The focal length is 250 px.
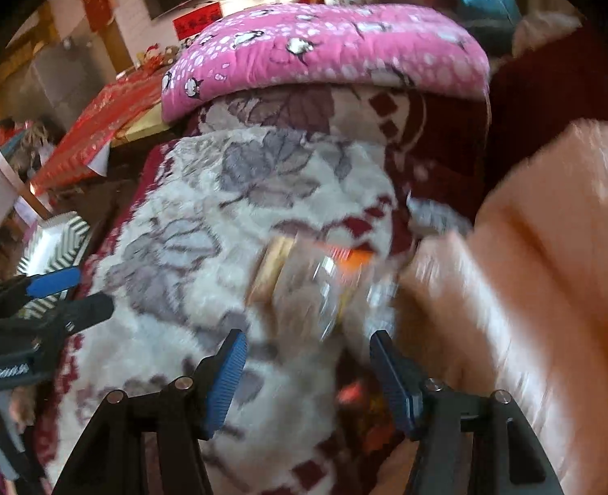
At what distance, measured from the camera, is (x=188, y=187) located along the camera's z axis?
28.0cm

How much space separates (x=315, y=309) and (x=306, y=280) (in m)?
0.018

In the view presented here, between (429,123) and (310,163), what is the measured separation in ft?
0.540

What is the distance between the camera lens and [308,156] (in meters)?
0.286

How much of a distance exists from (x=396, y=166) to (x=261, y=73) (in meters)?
0.209

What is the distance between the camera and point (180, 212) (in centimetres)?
26.2

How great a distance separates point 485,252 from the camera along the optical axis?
125 millimetres

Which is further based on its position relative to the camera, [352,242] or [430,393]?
[352,242]

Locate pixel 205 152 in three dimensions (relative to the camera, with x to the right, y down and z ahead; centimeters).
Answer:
(-13.4, -13.2, 30.5)

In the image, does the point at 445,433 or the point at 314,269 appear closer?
the point at 445,433

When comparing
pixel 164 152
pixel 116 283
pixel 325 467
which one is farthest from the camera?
pixel 164 152

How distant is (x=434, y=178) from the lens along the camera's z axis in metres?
0.256

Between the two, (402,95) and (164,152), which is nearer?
(402,95)

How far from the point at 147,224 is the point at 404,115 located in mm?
345

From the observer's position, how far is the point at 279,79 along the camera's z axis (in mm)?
267

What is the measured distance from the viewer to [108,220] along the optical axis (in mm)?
312

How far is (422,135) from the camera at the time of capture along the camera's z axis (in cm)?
27.1

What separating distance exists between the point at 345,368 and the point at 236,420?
0.087m

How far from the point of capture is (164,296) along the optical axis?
18.4 cm

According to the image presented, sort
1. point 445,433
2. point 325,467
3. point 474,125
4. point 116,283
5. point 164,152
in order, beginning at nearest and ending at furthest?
point 445,433
point 325,467
point 116,283
point 474,125
point 164,152

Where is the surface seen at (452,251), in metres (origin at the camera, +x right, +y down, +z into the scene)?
(0.080, 0.001, 0.118)

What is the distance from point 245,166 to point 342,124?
0.453ft

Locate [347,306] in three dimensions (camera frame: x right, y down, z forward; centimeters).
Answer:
(2.5, 3.4, 14.0)
